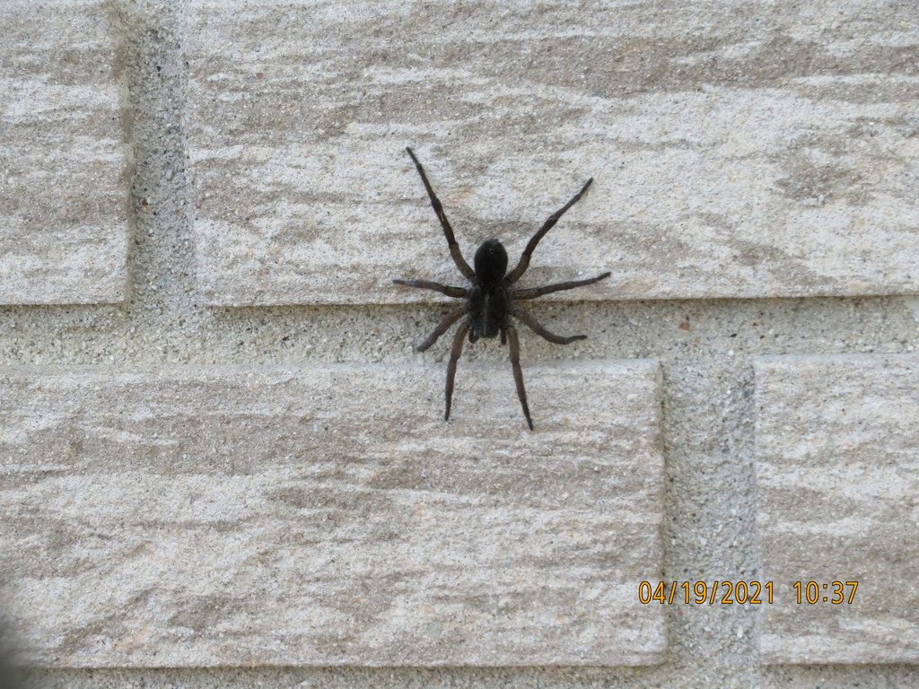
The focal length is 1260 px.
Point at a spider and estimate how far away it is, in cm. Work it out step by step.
Location: (492, 294)
Endpoints: (409, 148), (530, 429)
Apparent size = √((530 − 409)² + (429 − 148)²) = 306 px
Actual size ≈ 5.8 cm
Distance from the camera = focal length × actual size ÷ apparent size = 1260 × 5.8 ÷ 306 = 23.9 cm
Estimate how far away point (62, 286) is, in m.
0.24
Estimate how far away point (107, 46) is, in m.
0.24
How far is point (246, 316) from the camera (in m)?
0.24
